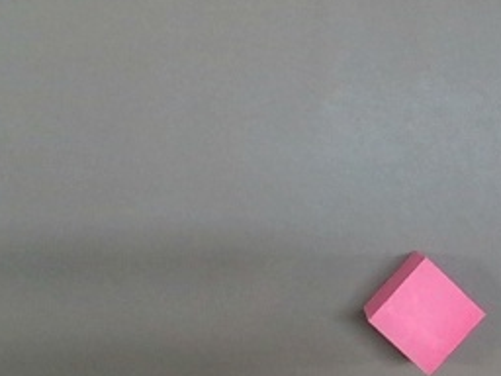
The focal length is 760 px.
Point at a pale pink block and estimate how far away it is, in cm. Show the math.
Pixel: (417, 310)
Endpoints: (388, 281), (459, 346)
Apparent span = √((459 − 388)² + (346 − 281)²) = 96 px
Actual span ≈ 6.7 cm
Distance from the camera = focal length × actual span / apparent span = 760 × 6.7 / 96 = 53.0 cm
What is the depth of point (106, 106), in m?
0.560
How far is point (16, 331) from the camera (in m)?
0.566
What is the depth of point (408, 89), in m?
0.572
